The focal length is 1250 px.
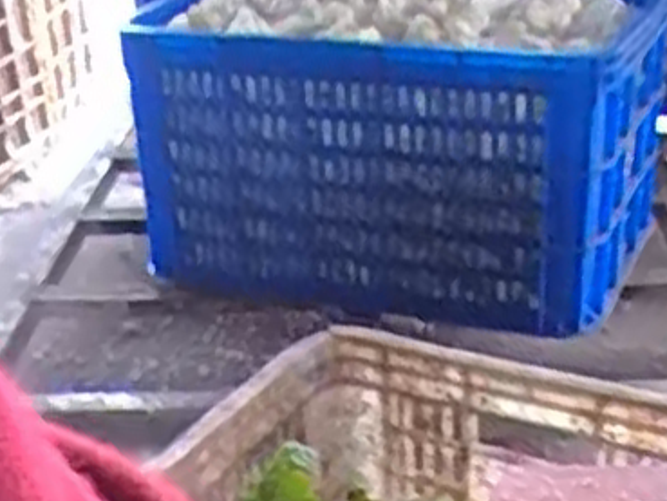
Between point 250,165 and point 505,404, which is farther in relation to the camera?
point 250,165

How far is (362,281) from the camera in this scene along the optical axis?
1.252 metres

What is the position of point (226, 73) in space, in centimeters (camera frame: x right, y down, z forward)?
(-10.4, -17.2, 122.7)

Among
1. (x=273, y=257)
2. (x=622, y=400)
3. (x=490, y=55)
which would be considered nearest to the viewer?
(x=622, y=400)

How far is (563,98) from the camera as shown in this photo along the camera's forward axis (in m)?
1.122

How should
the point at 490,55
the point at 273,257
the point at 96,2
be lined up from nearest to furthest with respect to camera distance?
the point at 490,55, the point at 273,257, the point at 96,2

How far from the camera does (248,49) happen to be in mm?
1214

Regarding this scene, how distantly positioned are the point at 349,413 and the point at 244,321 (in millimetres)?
580

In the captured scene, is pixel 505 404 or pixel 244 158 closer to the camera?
pixel 505 404

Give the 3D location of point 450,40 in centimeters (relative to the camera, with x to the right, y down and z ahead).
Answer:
(11.2, -19.9, 119.6)

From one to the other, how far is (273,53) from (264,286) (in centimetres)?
23.6

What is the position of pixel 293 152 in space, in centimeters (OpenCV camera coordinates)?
(-3.9, -9.6, 123.2)

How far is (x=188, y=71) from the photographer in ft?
4.109

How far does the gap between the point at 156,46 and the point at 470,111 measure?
1.121ft

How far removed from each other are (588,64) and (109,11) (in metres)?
1.319

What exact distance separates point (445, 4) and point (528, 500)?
30.95 inches

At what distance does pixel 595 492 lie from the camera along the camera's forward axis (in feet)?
1.954

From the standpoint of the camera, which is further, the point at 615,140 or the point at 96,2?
the point at 96,2

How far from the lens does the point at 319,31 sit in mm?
1224

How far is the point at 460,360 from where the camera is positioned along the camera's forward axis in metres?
0.860

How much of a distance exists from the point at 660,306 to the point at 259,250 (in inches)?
18.24

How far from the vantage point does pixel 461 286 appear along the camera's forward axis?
4.013 ft

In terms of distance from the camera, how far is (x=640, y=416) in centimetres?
79.4
